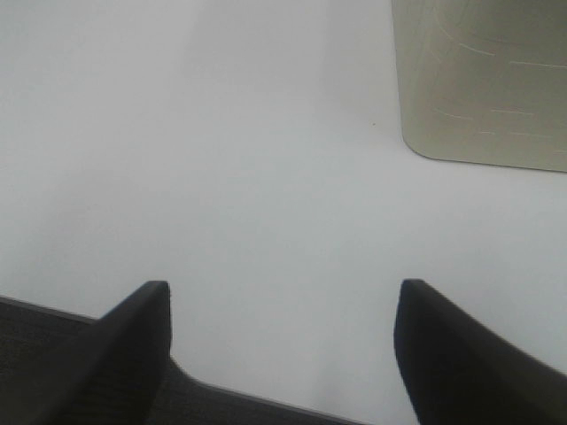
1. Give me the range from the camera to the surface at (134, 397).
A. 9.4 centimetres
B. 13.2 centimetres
A. 9.4 centimetres
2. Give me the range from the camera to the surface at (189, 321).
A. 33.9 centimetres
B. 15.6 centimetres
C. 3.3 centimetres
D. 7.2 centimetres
A. 33.9 centimetres
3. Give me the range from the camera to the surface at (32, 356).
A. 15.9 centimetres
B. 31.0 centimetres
B. 31.0 centimetres
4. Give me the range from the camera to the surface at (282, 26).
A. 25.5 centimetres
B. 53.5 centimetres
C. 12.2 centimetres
B. 53.5 centimetres
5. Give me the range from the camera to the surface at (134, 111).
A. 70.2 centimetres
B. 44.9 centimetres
B. 44.9 centimetres
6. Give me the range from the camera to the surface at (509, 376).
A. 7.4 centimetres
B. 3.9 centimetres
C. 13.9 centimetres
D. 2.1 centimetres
A. 7.4 centimetres
